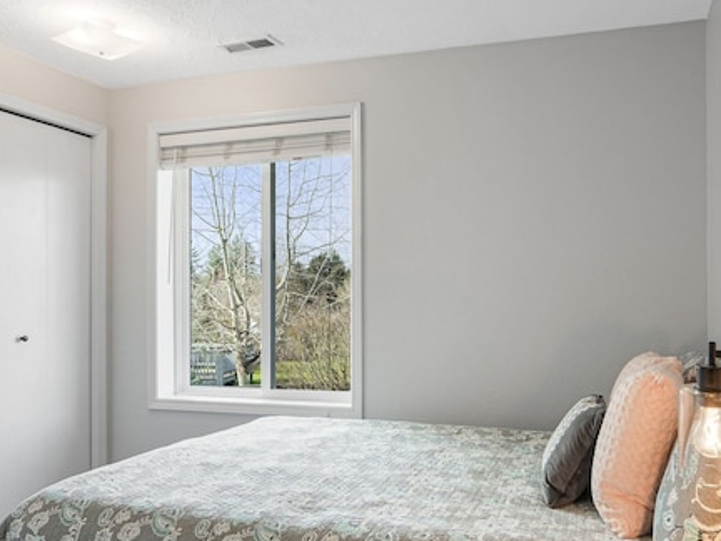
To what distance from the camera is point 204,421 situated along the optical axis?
13.7ft

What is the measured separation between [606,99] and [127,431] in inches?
123

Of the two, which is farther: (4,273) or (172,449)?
(4,273)

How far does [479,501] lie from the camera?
2.15 meters

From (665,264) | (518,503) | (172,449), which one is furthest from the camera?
(665,264)

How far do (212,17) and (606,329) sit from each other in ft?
7.48

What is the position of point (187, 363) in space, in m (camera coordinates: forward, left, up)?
(4.47, 1.04, -0.56)

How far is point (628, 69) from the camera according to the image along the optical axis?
3.61 m

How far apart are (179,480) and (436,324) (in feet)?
5.96

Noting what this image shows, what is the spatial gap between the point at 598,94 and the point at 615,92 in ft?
0.23

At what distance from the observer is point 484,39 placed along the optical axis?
3.73 metres

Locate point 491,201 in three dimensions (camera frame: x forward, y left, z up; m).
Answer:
(3.75, -0.63, 0.33)

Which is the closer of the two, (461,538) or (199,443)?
(461,538)

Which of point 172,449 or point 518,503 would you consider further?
point 172,449

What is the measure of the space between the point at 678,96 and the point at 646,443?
2.18 meters

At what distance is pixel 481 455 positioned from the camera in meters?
2.84

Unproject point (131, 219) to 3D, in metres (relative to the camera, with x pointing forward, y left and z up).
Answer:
(4.35, 1.34, 0.30)

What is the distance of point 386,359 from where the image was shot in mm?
3874

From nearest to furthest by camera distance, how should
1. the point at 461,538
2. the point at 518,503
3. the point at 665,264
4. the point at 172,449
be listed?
1. the point at 461,538
2. the point at 518,503
3. the point at 172,449
4. the point at 665,264

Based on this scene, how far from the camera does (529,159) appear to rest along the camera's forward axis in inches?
146

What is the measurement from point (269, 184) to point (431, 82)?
1079mm

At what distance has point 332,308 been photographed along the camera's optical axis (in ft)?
13.8

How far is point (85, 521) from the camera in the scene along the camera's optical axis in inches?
78.3
